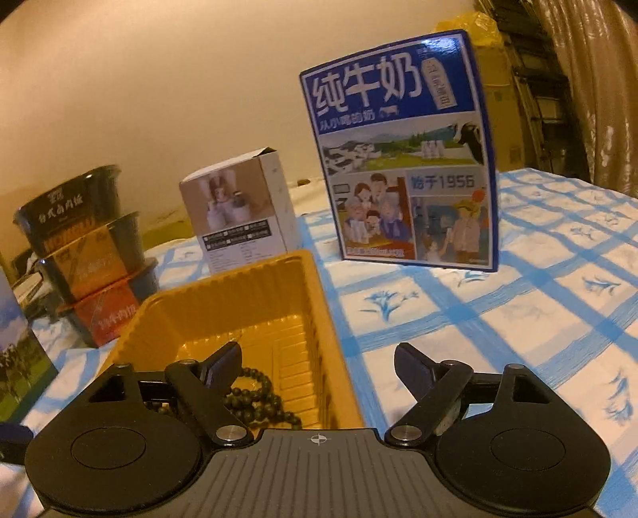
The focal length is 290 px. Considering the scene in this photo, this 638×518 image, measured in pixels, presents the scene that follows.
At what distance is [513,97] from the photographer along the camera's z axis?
630 mm

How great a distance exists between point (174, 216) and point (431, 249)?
93.4 centimetres

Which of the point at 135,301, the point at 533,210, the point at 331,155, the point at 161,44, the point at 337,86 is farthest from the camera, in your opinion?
the point at 161,44

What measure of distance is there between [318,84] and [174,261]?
0.544 metres

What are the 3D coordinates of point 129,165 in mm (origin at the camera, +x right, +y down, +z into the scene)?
(-822, -481, 1046)

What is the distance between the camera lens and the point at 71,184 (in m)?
0.303

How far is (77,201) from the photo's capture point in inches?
12.54

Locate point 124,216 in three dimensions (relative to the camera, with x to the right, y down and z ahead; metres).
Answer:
(-0.292, -0.089, 0.373)

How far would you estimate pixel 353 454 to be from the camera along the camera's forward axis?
0.165 ft

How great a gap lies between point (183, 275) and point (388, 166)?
0.463 metres

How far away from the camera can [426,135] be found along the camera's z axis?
28.9cm

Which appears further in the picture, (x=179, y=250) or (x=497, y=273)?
(x=179, y=250)

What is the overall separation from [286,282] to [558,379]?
0.918ft

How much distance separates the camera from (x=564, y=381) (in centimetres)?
15.3

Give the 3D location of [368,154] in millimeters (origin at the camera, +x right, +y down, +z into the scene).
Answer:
(61, -149, 342)

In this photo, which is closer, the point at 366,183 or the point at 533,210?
the point at 366,183

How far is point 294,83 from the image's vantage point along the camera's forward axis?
102.7 centimetres

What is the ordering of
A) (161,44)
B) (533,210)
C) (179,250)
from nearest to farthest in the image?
(533,210)
(179,250)
(161,44)

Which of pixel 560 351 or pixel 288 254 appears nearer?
pixel 560 351

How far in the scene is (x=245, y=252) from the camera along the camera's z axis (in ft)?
1.418

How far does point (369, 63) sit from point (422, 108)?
0.083 m

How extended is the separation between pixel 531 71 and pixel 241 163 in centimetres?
147.3

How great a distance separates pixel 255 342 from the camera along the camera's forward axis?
30.8 cm
